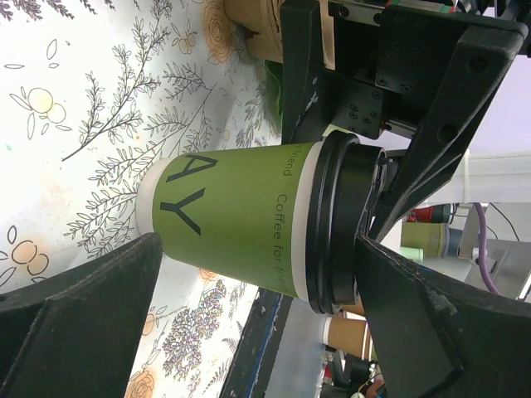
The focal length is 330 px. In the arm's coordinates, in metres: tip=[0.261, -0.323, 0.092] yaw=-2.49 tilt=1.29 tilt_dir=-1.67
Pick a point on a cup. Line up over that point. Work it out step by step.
Cup: at (270, 217)
Spot straight below the gripper: (255, 241)
Error right in the picture ≈ -0.005 m (measured in the arm's xy plane; from this camera angle, the point appears right of the landing spot)
Error up in the picture ≈ 0.012 m
Picture right, in the arm's axes = (cos(yaw), sin(yaw)) = (cos(-2.49), sin(-2.49)) = (-0.795, -0.606)
Picture up, in the arm's axes = (-sin(yaw), cos(yaw)) = (0.606, -0.795)
Move = error right × picture right + error up × picture up = -0.005 × (-0.795, -0.606) + 0.012 × (0.606, -0.795) = (0.011, -0.007) m
Goal = tip + move = (0.261, -0.323) + (0.011, -0.007) = (0.272, -0.330) m
Distance to move = √(0.011² + (-0.007)²) = 0.013 m
Lined up already (within 0.02 m)? 0.013 < 0.02, so yes
